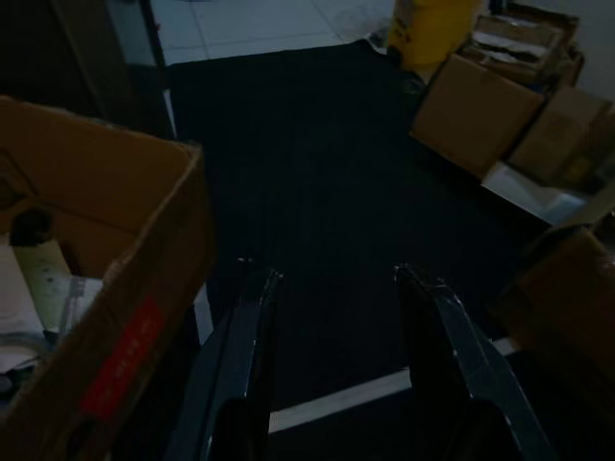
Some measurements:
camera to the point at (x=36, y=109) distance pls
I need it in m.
0.401 m
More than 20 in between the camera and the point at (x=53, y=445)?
No
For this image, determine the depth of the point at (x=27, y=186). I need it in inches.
20.7 in
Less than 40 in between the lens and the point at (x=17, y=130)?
Yes
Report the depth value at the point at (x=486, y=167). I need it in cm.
103.3 cm
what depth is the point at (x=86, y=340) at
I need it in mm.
270 mm
